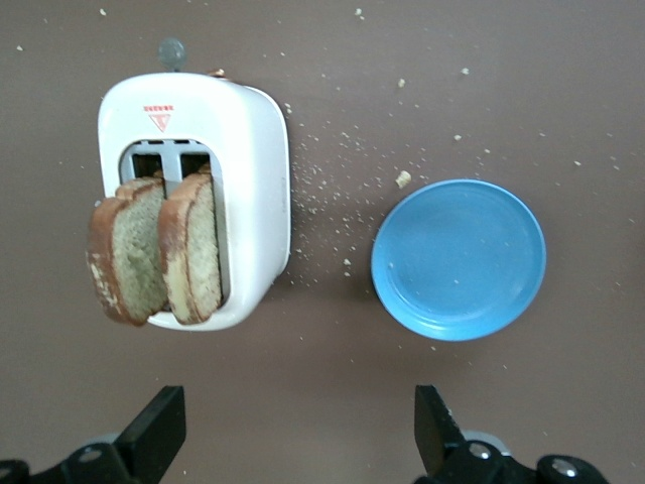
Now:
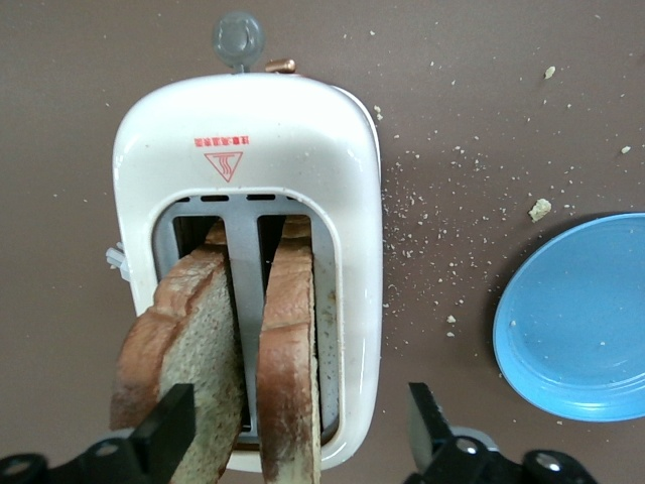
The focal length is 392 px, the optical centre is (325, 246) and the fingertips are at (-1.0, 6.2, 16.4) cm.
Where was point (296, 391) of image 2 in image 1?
[178, 224]
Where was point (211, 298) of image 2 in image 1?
[150, 200]
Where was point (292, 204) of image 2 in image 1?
[199, 146]
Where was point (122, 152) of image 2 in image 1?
[102, 115]
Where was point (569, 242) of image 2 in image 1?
[422, 200]
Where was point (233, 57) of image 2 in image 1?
[168, 63]
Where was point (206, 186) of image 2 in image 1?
[150, 134]
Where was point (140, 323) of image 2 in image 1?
[106, 199]
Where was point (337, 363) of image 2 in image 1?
[227, 247]
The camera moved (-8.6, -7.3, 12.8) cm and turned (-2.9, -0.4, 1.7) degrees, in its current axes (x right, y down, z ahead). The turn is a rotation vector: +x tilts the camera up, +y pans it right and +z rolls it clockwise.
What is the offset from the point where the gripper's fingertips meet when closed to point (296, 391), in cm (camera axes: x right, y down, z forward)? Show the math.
Same point in image 1: (178, 224)
Lens distortion: small
Corrected for the turn = (178, 224) rotated by (2.9, 0.4, -1.7) degrees = (180, 208)
Shift in y = 208 − 391 = -183 px
Pixels from centre = 208 − 246 = -38 px
Depth = (focal length × move down − pixels from centre × move ahead) ÷ shift = (392 × (-7.3) − (-38) × 12.8) ÷ (-183) = (-2861.6 − (-486.4)) ÷ (-183) = -2375.2 ÷ (-183) = 13.0 cm
Right of the camera = (x − centre x) × depth ÷ focal length = (296 − 325) × 13.0 ÷ 392 = -1.0 cm
Down from the camera = (y − centre y) × depth ÷ focal length = (391 − 246) × 13.0 ÷ 392 = 4.8 cm
From the fingertips = (right, down, depth) − fingertips = (-1.0, 4.8, 13.0) − (-1.0, 6.2, 16.4) = (0.0, -1.4, -3.4) cm
Between the fingers? maybe
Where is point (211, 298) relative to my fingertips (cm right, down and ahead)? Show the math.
Same point in image 1: (150, 200)
Lens distortion: small
Corrected for the turn = (150, 200) rotated by (2.9, 0.4, -1.7) degrees = (150, 185)
Shift in y = 185 − 298 = -113 px
Pixels from centre = 185 − 246 = -61 px
Depth = (focal length × move down − pixels from centre × move ahead) ÷ shift = (392 × (-7.3) − (-61) × 12.8) ÷ (-113) = (-2861.6 − (-780.8)) ÷ (-113) = -2080.8 ÷ (-113) = 18.4 cm
Right of the camera = (x − centre x) × depth ÷ focal length = (211 − 325) × 18.4 ÷ 392 = -5.4 cm
Down from the camera = (y − centre y) × depth ÷ focal length = (298 − 246) × 18.4 ÷ 392 = 2.4 cm
From the fingertips = (right, down, depth) − fingertips = (-5.4, 2.4, 18.4) − (-1.0, 6.2, 16.4) = (-4.4, -3.8, 2.0) cm
Between the fingers? no
